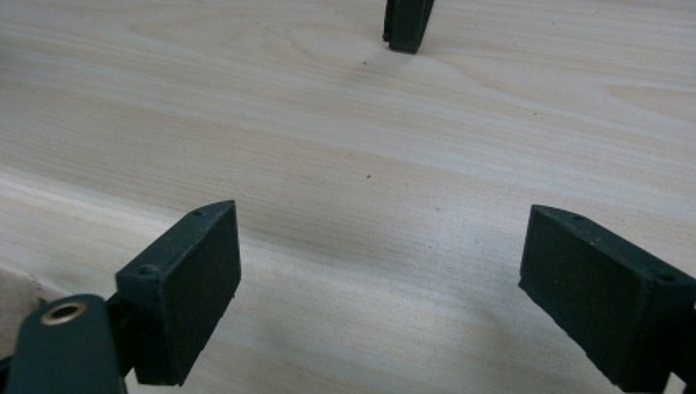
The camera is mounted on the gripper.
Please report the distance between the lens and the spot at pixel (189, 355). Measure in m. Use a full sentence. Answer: The spot at pixel (189, 355) lies at roughly 0.068m from the camera.
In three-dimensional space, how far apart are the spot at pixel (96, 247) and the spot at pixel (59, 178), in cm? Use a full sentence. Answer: The spot at pixel (96, 247) and the spot at pixel (59, 178) are 4.0cm apart.
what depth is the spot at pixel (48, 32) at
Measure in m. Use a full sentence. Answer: In this image, the depth of the spot at pixel (48, 32) is roughly 0.196m.
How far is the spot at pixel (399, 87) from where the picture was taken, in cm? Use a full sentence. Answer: The spot at pixel (399, 87) lies at roughly 16.5cm from the camera.
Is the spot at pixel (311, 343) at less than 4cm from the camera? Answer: No
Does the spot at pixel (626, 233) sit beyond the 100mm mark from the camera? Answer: Yes
